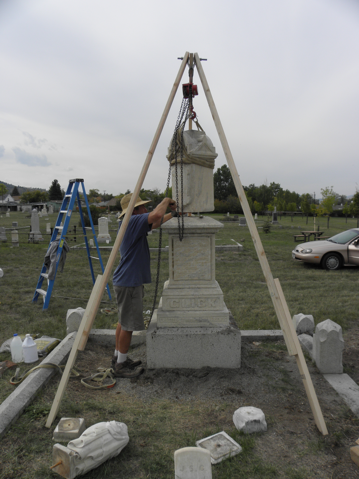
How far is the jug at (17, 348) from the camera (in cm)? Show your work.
Edge pixels: (16, 333), (17, 362)
True span ≈ 33.0 cm
Apparent span = √((17 − 16)² + (362 − 333)²) = 29 px
Focal length ≈ 360 px
Depth = focal length × true span / apparent span = 360 × 33.0 / 29 = 409.7 cm
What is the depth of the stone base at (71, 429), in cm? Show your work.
Edge pixels: (54, 429), (85, 429)
True span ≈ 22.5 cm
Apparent span = 85 − 54 = 31 px
Depth = focal length × true span / apparent span = 360 × 22.5 / 31 = 261.3 cm
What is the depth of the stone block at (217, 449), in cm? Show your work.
Edge pixels: (196, 442), (241, 449)
True span ≈ 30.8 cm
Apparent span = √((241 − 196)² + (449 − 442)²) = 46 px
Depth = focal length × true span / apparent span = 360 × 30.8 / 46 = 241.0 cm
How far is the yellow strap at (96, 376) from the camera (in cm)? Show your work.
Edge pixels: (80, 380), (113, 376)
True span ≈ 32.0 cm
Apparent span = √((113 − 80)² + (380 − 376)²) = 33 px
Depth = focal length × true span / apparent span = 360 × 32.0 / 33 = 349.1 cm
